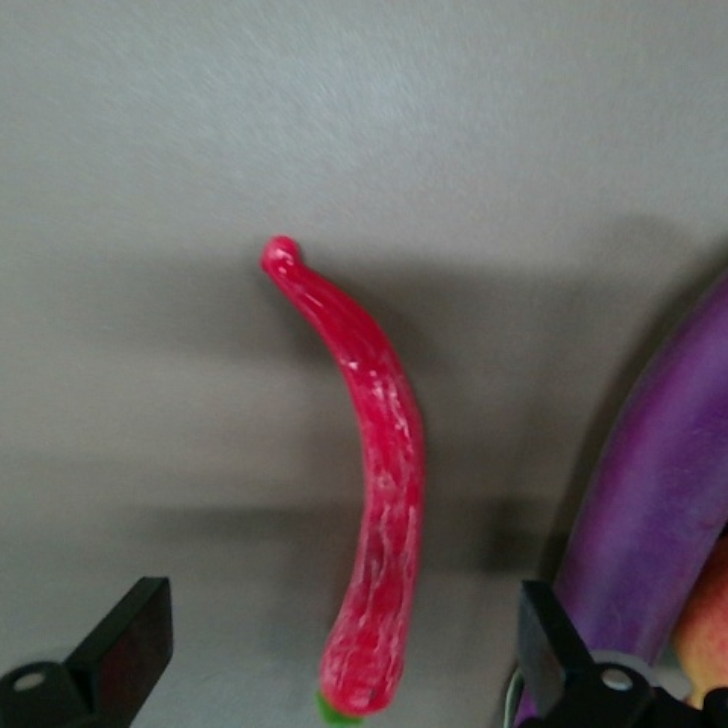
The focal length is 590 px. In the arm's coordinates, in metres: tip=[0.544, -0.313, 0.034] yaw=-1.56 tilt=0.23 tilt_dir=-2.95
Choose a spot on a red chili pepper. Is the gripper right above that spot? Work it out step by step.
Red chili pepper: pixel (375, 484)
Spot straight below the gripper: (348, 510)
Gap right in the picture ~ 0.009 m
Gap up in the picture ~ 0.017 m
Picture right, in the arm's axes = (cos(yaw), sin(yaw)) = (cos(-1.56), sin(-1.56)) = (0.011, -1.000)
Picture up, in the arm's axes = (-sin(yaw), cos(yaw)) = (1.000, 0.011)
Move = gap right * picture right + gap up * picture up = 0.009 * (0.011, -1.000) + 0.017 * (1.000, 0.011) = (0.017, -0.009) m
Goal = tip + move = (0.544, -0.313) + (0.017, -0.009) = (0.561, -0.322) m
Length of the move = sqrt(0.017**2 + (-0.009)**2) = 0.019 m
Lined up (within 0.02 m)? 0.019 < 0.02, so yes
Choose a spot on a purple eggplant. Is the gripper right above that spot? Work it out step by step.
Purple eggplant: pixel (696, 469)
Spot straight below the gripper: (348, 510)
Gap right in the picture ~ 0.101 m
Gap up in the picture ~ 0.029 m
Picture right, in the arm's axes = (cos(yaw), sin(yaw)) = (cos(-1.56), sin(-1.56)) = (0.011, -1.000)
Picture up, in the arm's axes = (-sin(yaw), cos(yaw)) = (1.000, 0.011)
Move = gap right * picture right + gap up * picture up = 0.101 * (0.011, -1.000) + 0.029 * (1.000, 0.011) = (0.030, -0.101) m
Goal = tip + move = (0.544, -0.313) + (0.030, -0.101) = (0.574, -0.414) m
Length of the move = sqrt(0.030**2 + (-0.101)**2) = 0.105 m
Lined up (within 0.02 m)? 0.105 >= 0.02, so no
